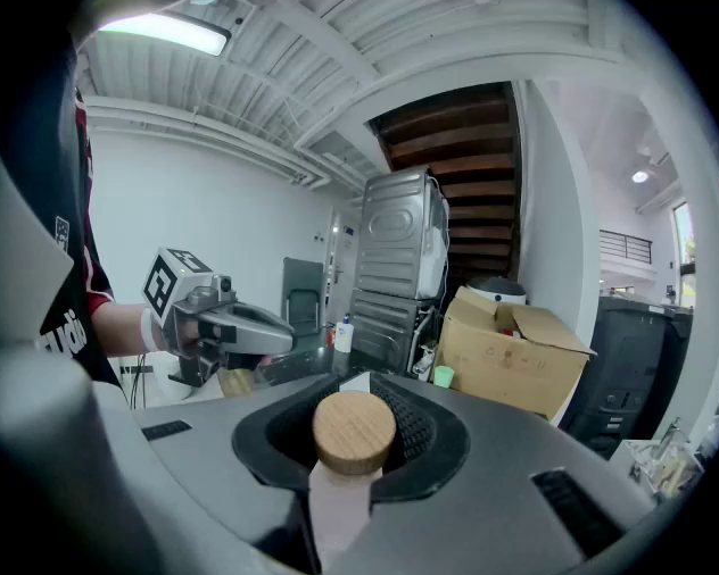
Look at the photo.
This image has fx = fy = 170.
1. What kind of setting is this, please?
An indoor room with white walls
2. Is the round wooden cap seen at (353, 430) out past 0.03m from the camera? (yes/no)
yes
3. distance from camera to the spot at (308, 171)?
Depth: 2.0m.
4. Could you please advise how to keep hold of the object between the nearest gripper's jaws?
Grip it firmly by its sides
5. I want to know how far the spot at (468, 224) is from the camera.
1.9m.
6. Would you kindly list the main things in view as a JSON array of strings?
["round wooden piece", "cardboard box", "white bottle", "green cup", "hand-held gripper with marker cube", "stacked grey metal units", "dark bins", "folded chair"]
